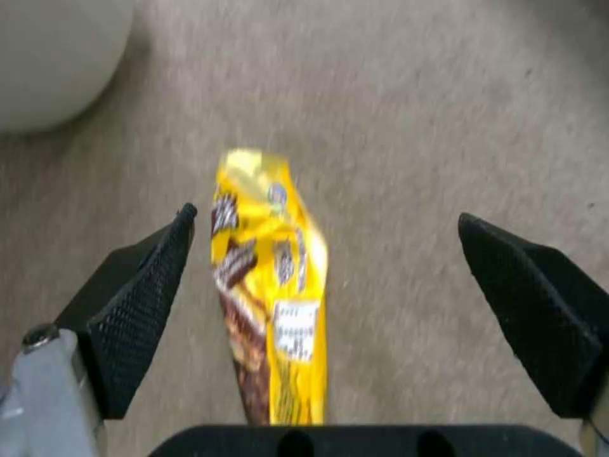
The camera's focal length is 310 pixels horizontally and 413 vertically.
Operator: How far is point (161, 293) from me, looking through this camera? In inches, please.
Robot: 3.6 in or so.
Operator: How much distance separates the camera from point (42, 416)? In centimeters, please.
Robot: Its depth is about 5.6 cm.
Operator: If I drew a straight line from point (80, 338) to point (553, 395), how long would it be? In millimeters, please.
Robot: Straight line: 111 mm.
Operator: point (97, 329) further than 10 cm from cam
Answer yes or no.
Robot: No
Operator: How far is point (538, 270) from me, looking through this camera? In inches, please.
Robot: It's 3.2 in away.
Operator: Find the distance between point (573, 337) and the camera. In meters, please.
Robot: It's 0.069 m away.
